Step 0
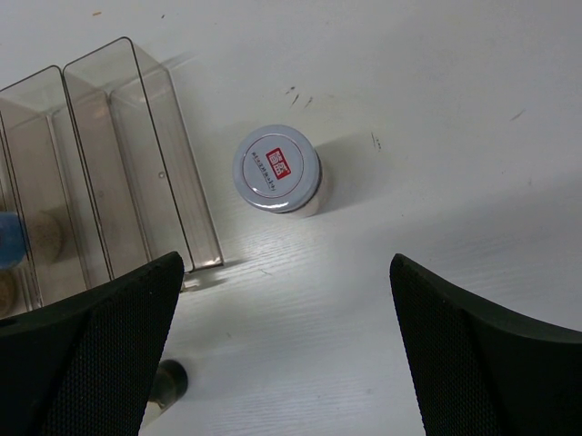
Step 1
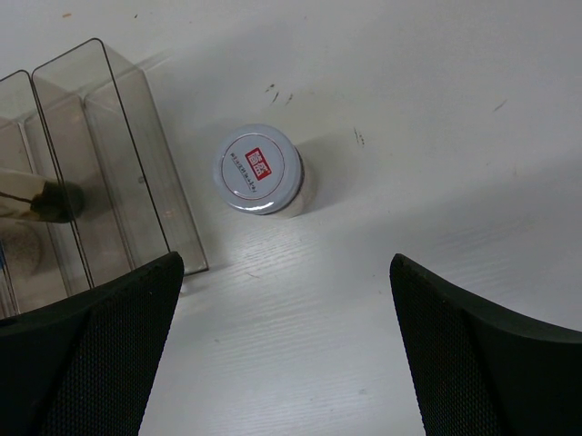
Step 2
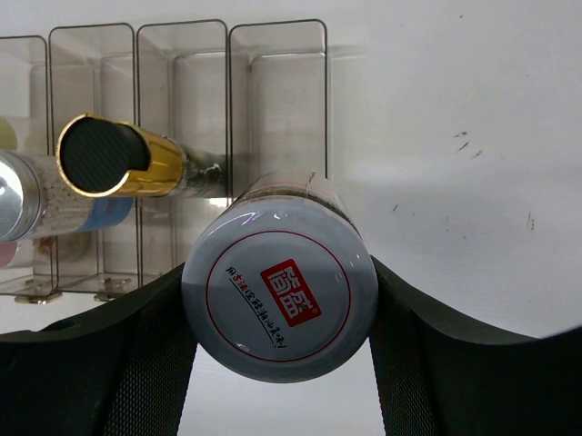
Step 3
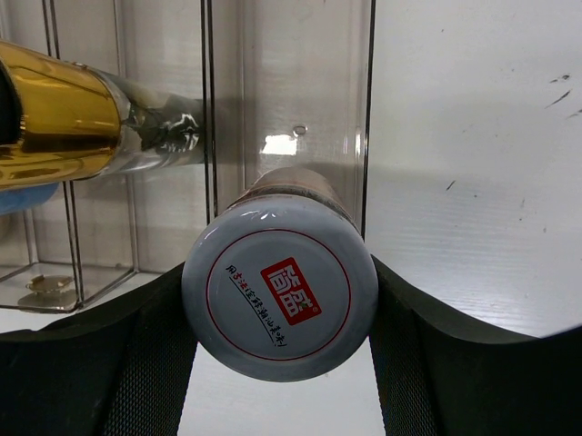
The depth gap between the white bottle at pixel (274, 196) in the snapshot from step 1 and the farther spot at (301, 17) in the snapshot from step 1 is 99 millimetres.
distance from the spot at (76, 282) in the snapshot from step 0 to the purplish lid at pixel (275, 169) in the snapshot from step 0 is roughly 286 millimetres
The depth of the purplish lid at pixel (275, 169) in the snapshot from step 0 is 248 millimetres.
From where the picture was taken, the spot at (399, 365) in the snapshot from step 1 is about 308 millimetres away.
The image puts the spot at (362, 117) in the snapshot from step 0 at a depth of 332 millimetres.
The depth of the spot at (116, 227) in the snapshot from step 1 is 364 millimetres.
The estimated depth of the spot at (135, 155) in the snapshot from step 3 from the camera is 143 millimetres.
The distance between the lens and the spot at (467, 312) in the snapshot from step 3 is 243 millimetres.
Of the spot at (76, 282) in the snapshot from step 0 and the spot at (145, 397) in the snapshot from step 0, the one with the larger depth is the spot at (76, 282) in the snapshot from step 0.
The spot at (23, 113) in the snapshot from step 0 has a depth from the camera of 396 millimetres.
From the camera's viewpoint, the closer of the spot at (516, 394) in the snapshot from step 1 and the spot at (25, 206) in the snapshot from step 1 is the spot at (516, 394) in the snapshot from step 1.
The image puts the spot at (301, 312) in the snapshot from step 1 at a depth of 326 millimetres.
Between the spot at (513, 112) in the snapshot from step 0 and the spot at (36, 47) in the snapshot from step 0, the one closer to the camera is the spot at (513, 112) in the snapshot from step 0.
